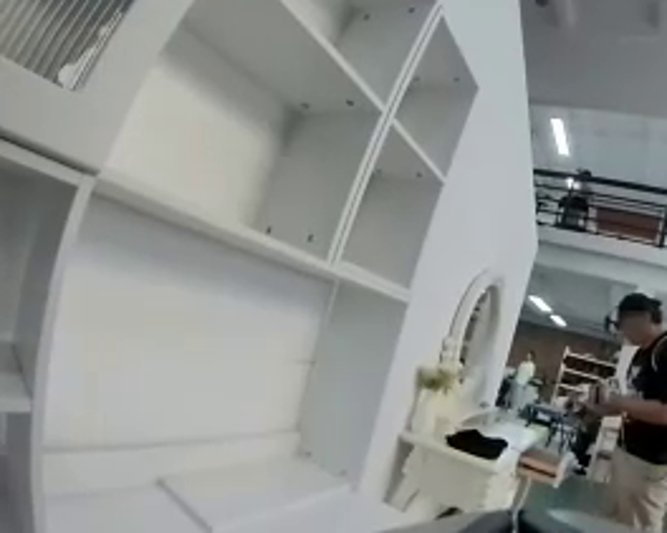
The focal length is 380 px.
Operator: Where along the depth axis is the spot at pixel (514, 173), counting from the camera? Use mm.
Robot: Approximately 1881mm.
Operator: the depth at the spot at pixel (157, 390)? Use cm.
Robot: Approximately 77.2cm.
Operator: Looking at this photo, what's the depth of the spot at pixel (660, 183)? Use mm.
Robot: Approximately 4368mm.
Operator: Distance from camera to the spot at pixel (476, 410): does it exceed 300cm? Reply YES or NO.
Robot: NO.
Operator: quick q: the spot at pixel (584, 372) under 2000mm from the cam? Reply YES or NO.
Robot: NO.
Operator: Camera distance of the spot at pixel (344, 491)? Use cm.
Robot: Approximately 88.2cm.
